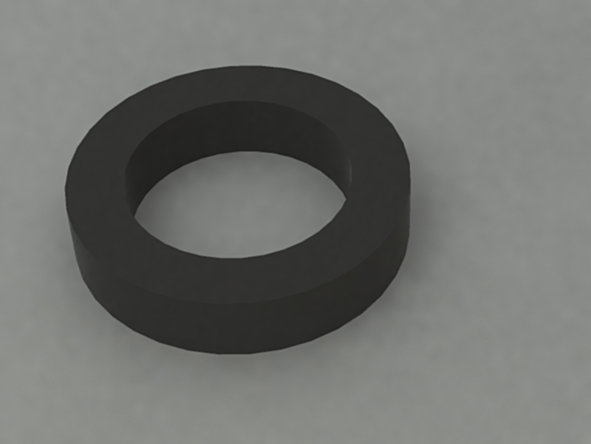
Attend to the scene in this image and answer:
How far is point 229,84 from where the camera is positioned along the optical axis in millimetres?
550

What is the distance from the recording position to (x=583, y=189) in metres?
0.540

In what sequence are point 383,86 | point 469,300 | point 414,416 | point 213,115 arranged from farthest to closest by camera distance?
point 383,86 > point 213,115 > point 469,300 > point 414,416

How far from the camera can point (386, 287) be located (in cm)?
51.0

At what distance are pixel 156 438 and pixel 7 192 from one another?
12.5 cm

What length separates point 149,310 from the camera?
488mm

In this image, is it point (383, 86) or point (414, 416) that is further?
point (383, 86)

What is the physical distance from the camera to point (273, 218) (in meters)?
0.536

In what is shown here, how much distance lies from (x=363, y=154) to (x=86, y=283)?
3.99 inches

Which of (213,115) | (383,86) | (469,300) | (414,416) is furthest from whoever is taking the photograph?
(383,86)

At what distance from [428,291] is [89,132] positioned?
129 millimetres

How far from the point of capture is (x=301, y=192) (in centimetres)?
54.4

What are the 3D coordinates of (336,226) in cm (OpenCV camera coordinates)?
(1.3, 0.1, 49.8)

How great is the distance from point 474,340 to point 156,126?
0.133 meters

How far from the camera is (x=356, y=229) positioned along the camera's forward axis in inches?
19.55

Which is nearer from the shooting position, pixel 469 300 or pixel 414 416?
pixel 414 416

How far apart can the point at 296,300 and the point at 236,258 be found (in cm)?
2.5

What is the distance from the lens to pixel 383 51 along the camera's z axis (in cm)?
59.8

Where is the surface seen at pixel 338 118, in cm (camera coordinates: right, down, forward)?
(1.5, -3.6, 53.5)

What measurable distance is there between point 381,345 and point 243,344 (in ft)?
0.144

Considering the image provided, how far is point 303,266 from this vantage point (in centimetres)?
48.6

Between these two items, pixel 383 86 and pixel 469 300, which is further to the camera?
pixel 383 86

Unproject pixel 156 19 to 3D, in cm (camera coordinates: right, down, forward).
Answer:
(-5.5, -8.0, 61.7)
